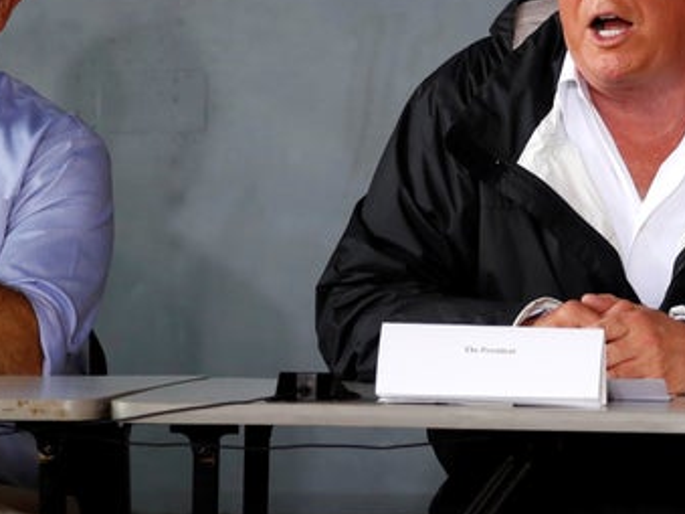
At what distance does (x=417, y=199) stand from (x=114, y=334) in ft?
10.7

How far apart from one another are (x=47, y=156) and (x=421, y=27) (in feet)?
9.47

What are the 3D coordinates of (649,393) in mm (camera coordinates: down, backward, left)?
(177, -5190, -399)

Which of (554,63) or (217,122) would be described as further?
(217,122)

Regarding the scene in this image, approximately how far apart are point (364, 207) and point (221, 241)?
3.09m

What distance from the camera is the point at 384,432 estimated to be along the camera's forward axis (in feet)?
30.9

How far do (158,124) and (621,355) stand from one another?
4197 millimetres

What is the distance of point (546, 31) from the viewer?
255 inches

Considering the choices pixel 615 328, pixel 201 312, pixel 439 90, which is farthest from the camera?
pixel 201 312

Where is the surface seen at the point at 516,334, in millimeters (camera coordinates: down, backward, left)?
(95, -4879, -212)

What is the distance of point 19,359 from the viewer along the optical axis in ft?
20.3

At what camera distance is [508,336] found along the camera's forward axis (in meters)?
4.88

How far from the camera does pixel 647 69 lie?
246 inches

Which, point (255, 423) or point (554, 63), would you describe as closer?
point (255, 423)

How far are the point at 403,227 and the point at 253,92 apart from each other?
3.26 meters

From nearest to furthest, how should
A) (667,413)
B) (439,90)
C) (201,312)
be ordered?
(667,413) → (439,90) → (201,312)

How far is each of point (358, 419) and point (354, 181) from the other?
4.87 meters

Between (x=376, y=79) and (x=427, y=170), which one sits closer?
(x=427, y=170)

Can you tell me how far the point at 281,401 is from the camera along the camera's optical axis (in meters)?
4.95

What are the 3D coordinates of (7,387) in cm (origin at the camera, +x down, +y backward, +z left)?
(17, -526, 44)

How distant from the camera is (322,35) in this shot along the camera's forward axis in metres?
9.48

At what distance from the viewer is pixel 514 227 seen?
618 cm

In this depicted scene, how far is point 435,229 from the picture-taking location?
630cm
